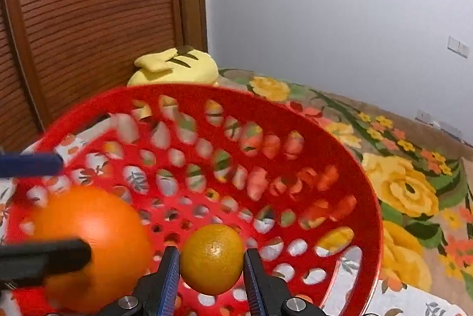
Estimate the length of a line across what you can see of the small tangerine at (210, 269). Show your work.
True span ~ 3.5 cm
Endpoints: (209, 295), (214, 223)
Span in pixels = sqrt((214 - 209)**2 + (295 - 223)**2) = 72 px
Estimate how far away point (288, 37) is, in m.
1.65
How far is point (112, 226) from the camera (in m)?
0.14
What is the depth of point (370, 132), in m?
0.87
